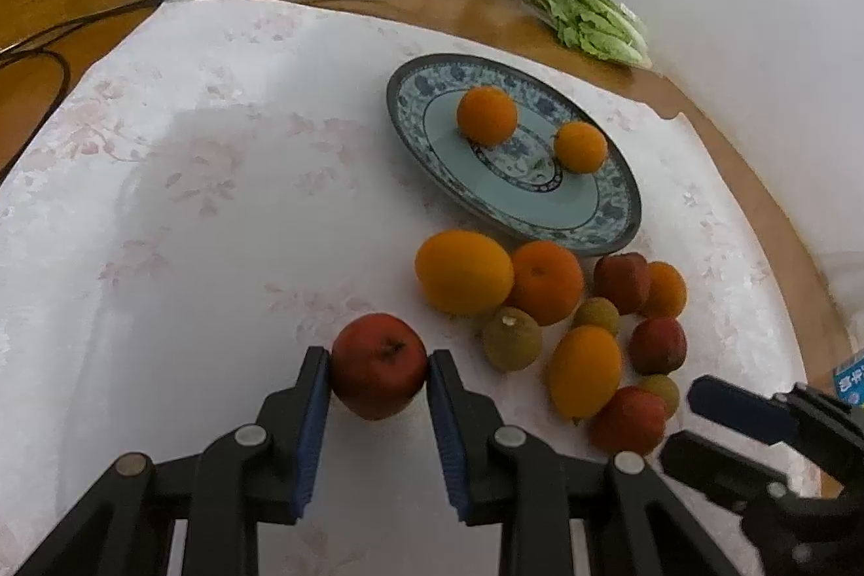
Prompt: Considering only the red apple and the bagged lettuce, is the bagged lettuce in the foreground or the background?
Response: the background

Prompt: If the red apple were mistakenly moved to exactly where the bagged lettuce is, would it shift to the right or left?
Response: right

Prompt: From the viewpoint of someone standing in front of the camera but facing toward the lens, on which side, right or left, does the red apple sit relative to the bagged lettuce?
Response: right

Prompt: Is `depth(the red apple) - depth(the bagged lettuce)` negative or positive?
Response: negative

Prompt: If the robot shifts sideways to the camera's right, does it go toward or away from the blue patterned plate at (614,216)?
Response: toward

